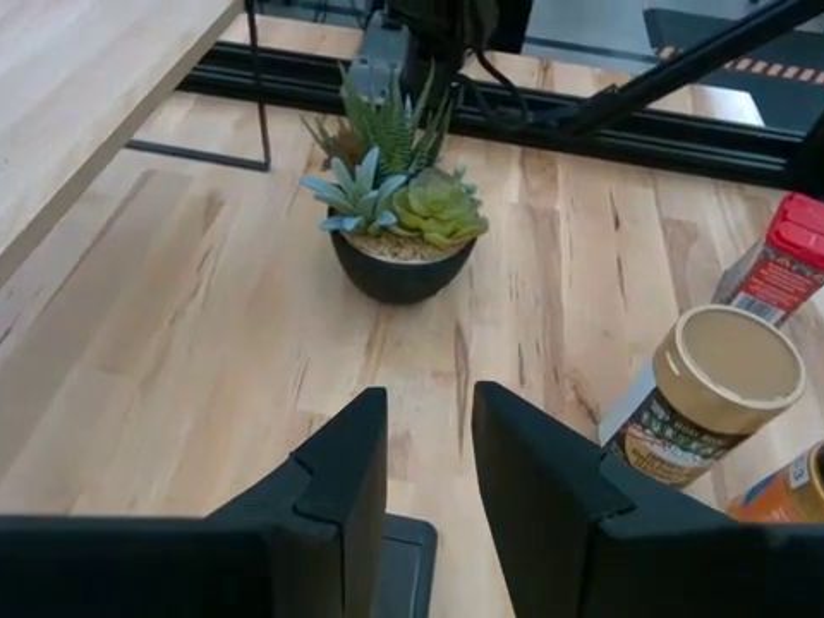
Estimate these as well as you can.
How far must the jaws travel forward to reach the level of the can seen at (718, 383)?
5.2 inches.

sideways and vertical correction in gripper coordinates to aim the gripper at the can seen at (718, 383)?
5.6 inches to the right, 2.4 inches down.

